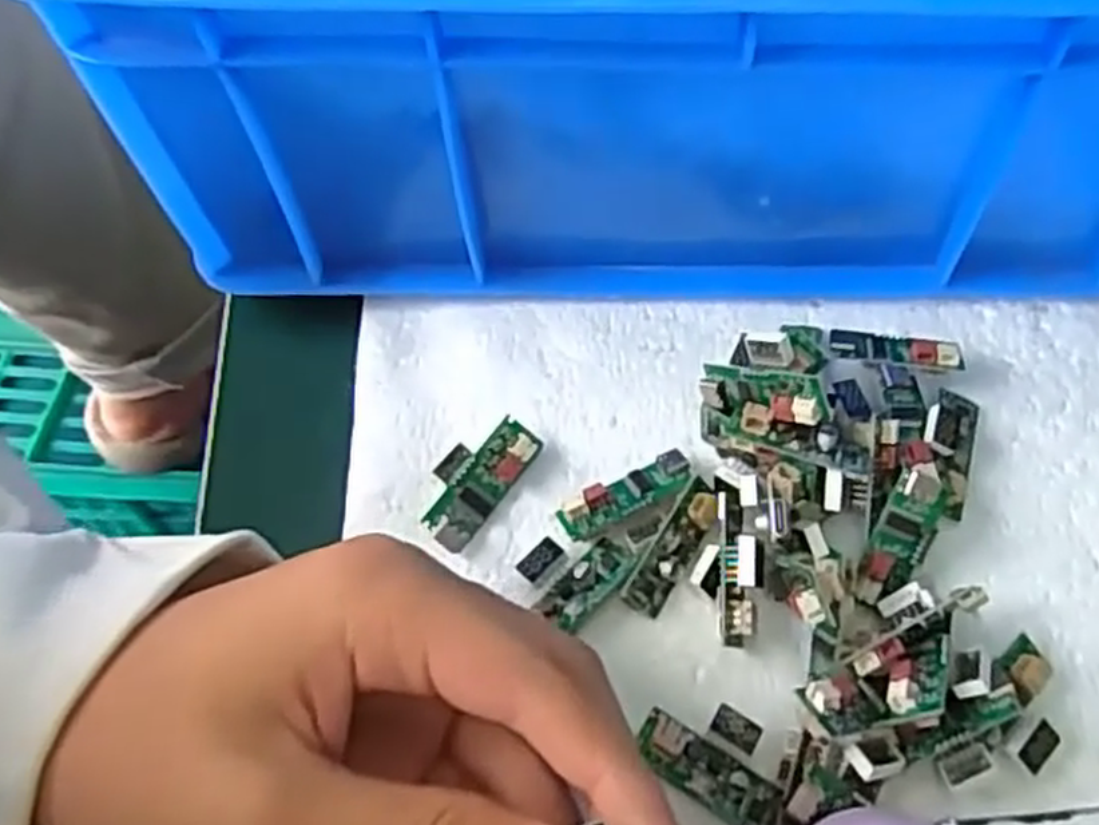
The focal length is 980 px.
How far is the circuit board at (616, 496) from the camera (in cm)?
27.8
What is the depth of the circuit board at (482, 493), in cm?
27.9
